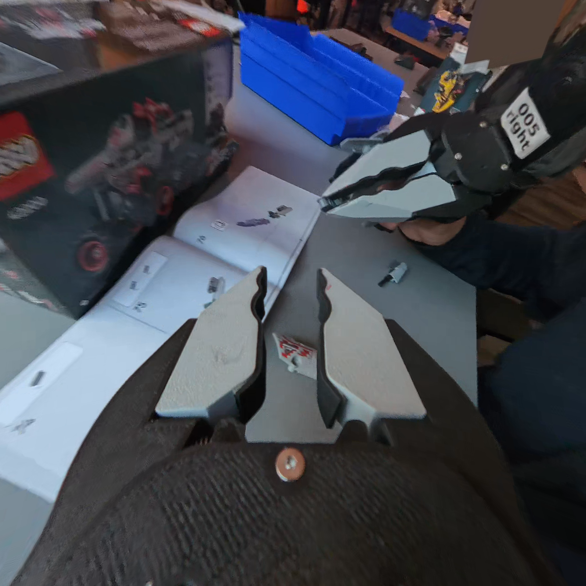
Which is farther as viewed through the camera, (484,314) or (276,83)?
(276,83)

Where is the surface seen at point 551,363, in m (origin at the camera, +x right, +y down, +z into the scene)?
(0.271, 0.075, 0.258)

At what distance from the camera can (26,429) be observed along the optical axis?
0.489 ft

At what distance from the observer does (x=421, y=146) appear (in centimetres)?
19.6

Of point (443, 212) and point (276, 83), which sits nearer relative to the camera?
point (443, 212)

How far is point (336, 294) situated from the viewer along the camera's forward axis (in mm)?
107

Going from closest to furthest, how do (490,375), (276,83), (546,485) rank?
(546,485)
(490,375)
(276,83)

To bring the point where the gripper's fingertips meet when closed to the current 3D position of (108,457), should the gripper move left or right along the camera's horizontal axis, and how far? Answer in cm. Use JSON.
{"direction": "left", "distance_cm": 4.0}

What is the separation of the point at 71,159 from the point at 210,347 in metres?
0.145

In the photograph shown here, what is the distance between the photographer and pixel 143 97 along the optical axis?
167 millimetres

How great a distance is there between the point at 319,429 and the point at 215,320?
0.493 ft

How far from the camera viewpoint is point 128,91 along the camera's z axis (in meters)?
0.154

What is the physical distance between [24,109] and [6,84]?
1.3 cm

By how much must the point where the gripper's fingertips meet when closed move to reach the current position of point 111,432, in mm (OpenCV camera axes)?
(-43, 48, -94)

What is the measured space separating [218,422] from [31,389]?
181 mm

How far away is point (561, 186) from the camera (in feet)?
10.490

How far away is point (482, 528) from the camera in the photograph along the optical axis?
0.138 feet

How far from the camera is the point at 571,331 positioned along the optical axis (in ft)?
0.835

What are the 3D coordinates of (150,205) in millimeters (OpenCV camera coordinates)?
(-126, -77, 217)

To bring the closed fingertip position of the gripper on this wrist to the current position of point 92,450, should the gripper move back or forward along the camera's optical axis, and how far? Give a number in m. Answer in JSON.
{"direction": "back", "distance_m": 0.097}

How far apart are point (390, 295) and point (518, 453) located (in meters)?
0.192

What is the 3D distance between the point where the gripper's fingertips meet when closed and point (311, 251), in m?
0.158

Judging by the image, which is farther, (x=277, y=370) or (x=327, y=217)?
(x=327, y=217)

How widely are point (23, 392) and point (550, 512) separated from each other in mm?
399

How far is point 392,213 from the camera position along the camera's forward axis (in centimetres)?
18.7

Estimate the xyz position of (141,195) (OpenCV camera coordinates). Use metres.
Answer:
(-0.124, -0.080, 0.202)

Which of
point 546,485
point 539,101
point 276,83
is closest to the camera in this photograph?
point 539,101
